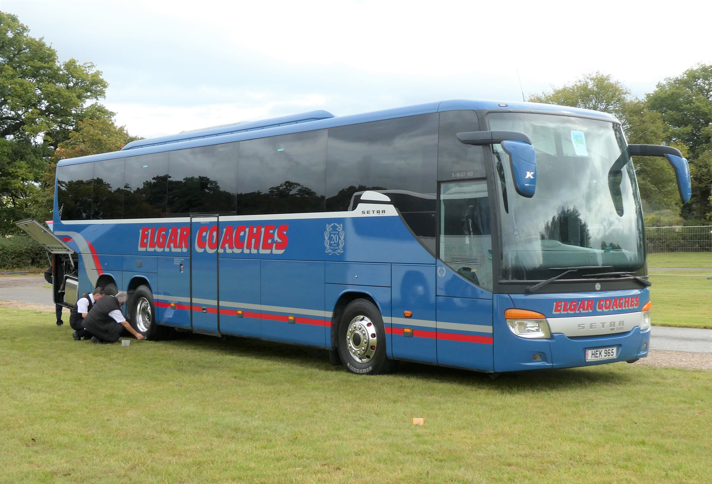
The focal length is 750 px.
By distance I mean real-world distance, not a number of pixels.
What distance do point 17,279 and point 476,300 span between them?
35.5 m

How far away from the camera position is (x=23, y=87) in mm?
48188

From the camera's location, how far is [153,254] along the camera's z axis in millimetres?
14711

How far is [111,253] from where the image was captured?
1588 centimetres

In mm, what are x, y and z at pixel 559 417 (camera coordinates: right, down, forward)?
(2033, 1755, 7449)

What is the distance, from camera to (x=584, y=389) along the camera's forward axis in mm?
9031

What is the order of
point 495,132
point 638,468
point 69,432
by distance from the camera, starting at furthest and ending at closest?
point 495,132 → point 69,432 → point 638,468

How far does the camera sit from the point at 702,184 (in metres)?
60.0

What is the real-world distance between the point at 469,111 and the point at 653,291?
16979mm

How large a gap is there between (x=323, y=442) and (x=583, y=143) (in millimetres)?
5198

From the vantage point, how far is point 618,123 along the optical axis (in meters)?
9.97

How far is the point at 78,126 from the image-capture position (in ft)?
157

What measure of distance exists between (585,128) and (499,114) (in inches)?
48.6

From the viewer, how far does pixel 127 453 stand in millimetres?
6293

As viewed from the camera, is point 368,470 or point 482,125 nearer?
point 368,470

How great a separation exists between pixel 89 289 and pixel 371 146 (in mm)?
9160

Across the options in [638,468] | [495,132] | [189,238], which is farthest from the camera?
[189,238]

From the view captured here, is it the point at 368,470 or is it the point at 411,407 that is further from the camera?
the point at 411,407

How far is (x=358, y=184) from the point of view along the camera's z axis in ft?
34.5

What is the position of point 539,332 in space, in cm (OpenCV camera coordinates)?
(216, 107, 877)

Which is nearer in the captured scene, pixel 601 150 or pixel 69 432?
pixel 69 432

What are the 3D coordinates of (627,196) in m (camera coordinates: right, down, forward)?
(3.49, -0.59, 9.59)

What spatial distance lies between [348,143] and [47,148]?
4504 centimetres
